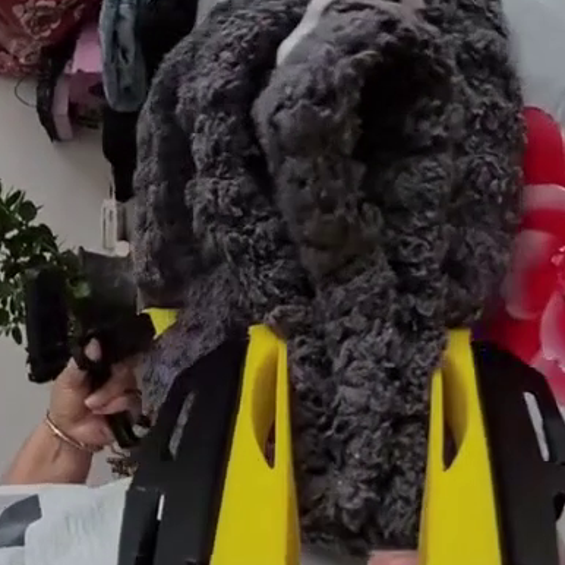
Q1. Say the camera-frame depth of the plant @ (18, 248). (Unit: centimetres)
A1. About 87.5 cm.

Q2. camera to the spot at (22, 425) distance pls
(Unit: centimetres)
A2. About 121.4 cm.

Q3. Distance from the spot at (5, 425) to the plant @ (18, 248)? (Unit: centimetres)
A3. About 70.4 cm.

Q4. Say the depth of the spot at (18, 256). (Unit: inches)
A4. About 35.0 in.

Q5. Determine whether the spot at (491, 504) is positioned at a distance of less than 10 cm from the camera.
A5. Yes.

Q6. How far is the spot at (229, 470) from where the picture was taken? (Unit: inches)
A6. About 2.9 in.

